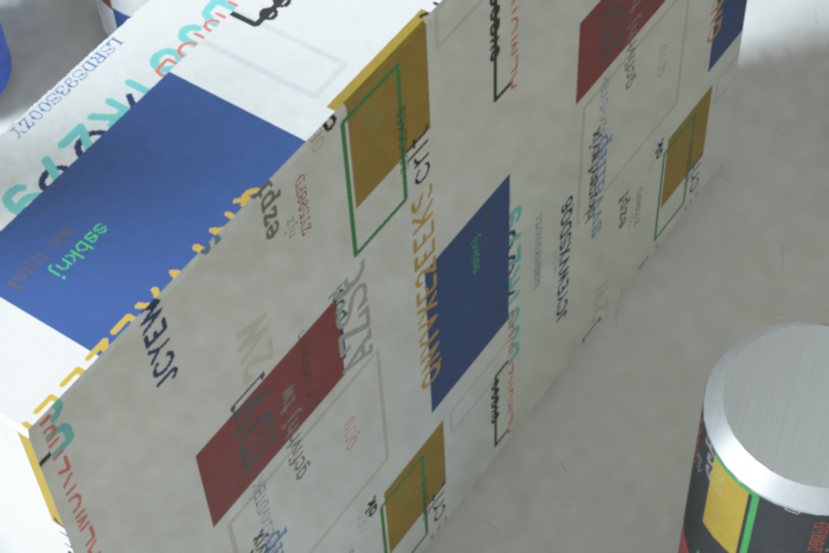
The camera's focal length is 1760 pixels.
the surface at <325, 467> depth from viewpoint = 17.3 inches
front-most of the surface at <761, 203>, the surface at <110, 291> = the surface at <110, 291>
the surface at <386, 103>-the surface at <643, 22> closer to camera = the surface at <386, 103>
the surface at <460, 371> z-depth = 19.4 inches
the surface at <460, 371> ↔ the surface at <325, 467> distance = 2.6 inches
3D distance between the surface at <110, 291> and the surface at <718, 472> = 6.0 inches
3D dist the surface at <386, 103> to the surface at <643, 22> = 5.4 inches
distance from camera to the surface at <718, 472> = 15.9 inches
